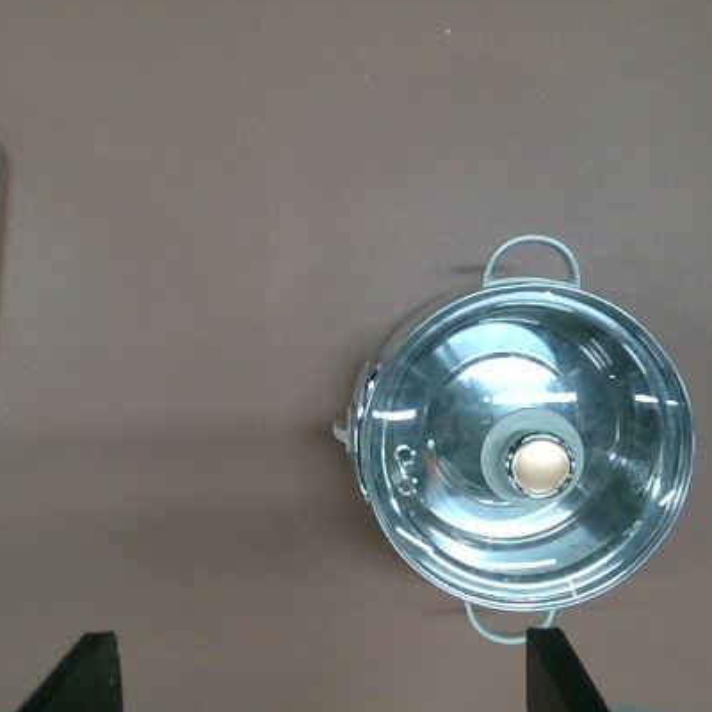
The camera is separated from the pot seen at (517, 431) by 46.9cm.
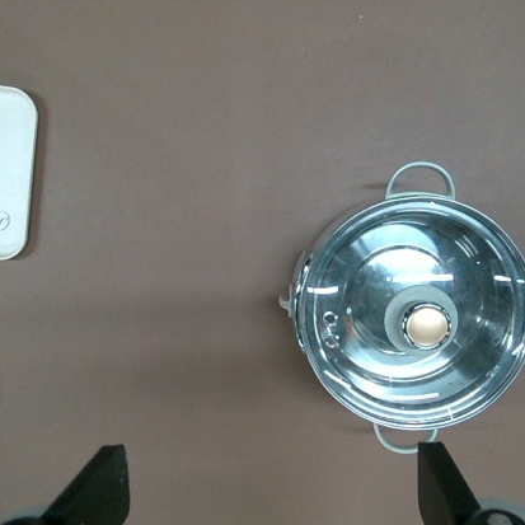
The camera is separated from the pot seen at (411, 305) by 47.1cm.
